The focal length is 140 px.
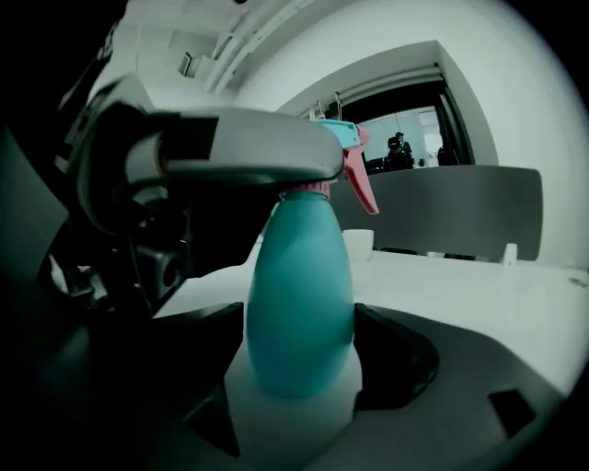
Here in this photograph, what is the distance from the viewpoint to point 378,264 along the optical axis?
30.9cm

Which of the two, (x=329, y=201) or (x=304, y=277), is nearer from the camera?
(x=304, y=277)

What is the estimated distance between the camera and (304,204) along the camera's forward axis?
0.075 m

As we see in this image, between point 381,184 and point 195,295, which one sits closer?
point 195,295

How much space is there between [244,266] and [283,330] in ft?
1.122

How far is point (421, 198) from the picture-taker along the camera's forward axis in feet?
0.963

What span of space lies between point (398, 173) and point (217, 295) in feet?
1.745

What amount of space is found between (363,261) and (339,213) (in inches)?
8.91

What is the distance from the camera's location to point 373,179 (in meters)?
0.387

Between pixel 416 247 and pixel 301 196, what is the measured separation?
16.85 inches

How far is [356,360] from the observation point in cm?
9.7

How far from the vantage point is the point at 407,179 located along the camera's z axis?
313 millimetres

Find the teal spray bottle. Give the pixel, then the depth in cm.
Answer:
[300,294], 6.6 cm

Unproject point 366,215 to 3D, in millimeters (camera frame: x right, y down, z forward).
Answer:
(238, -70, 425)

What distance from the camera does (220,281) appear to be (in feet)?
0.892

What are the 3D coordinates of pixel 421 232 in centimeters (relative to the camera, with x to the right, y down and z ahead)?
(35.5, -1.3, 30.8)

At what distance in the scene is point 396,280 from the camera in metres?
0.222
